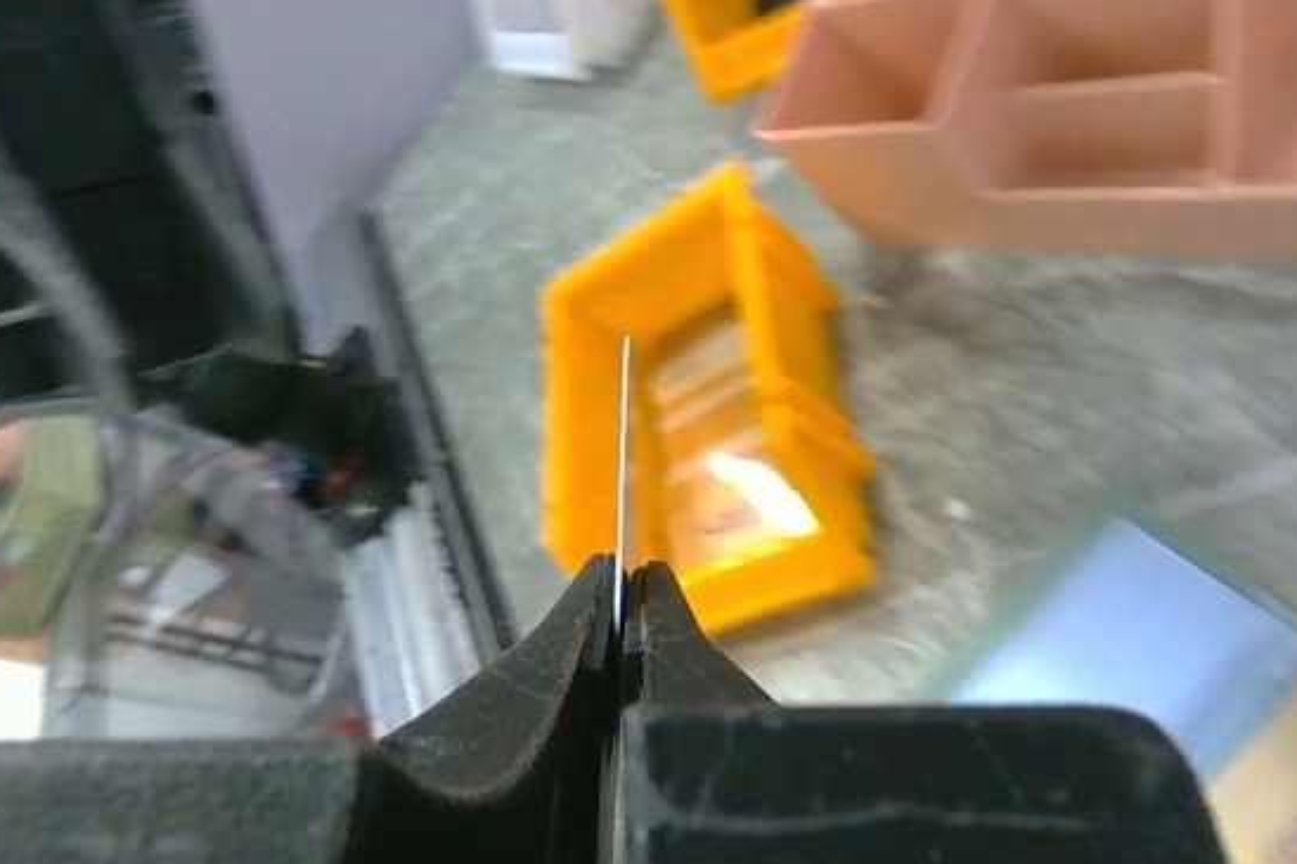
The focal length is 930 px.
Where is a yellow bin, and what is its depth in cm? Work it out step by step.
Position in the image: (751, 465)
Edges: (648, 221), (736, 623)
Span in the image = √((736 - 648)² + (623 - 221)²) = 412 px
Physical span ≈ 18.3 cm
Distance = focal length · physical span / span in the image = 930 · 18.3 / 412 = 41.3 cm
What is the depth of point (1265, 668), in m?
0.275
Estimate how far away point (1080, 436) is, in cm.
34.0
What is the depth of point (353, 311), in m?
0.766
